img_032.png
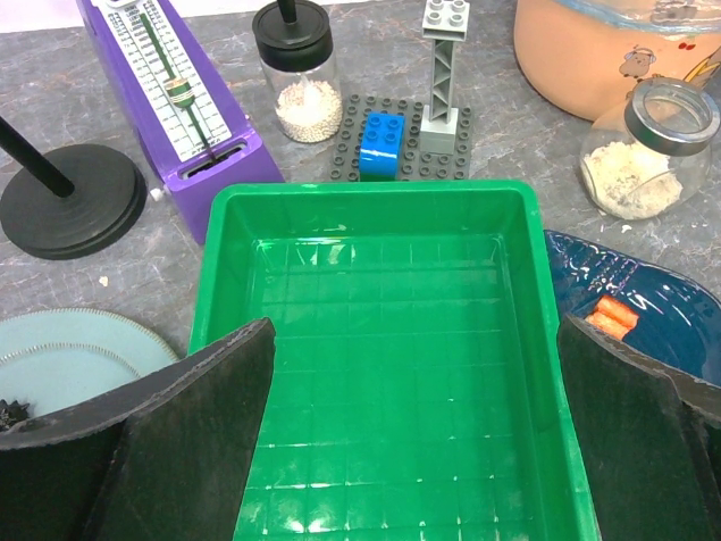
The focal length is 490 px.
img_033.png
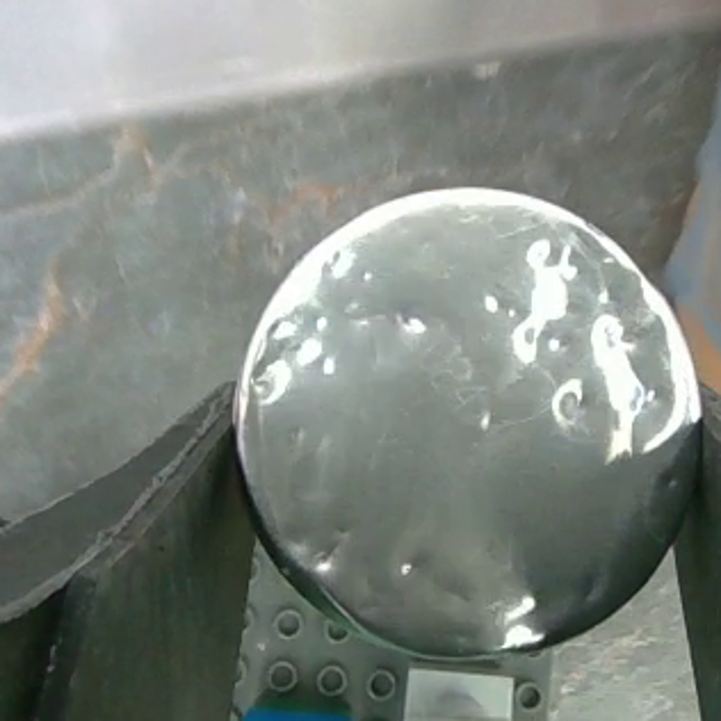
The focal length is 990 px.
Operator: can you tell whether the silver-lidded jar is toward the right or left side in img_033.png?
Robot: right
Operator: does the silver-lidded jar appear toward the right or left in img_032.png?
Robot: right
